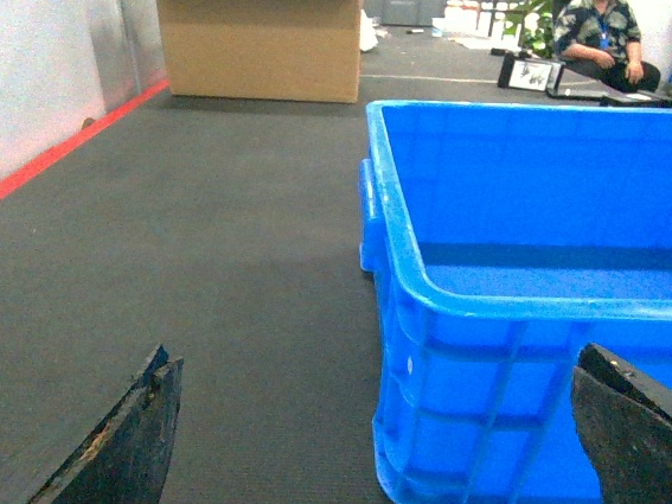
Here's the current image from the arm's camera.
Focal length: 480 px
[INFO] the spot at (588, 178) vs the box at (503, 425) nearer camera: box at (503, 425)
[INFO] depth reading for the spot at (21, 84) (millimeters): 765
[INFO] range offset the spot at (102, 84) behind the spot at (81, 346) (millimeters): 598
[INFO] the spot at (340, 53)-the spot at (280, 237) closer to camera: spot at (280, 237)
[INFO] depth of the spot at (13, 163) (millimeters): 757
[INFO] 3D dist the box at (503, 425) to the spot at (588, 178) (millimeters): 360
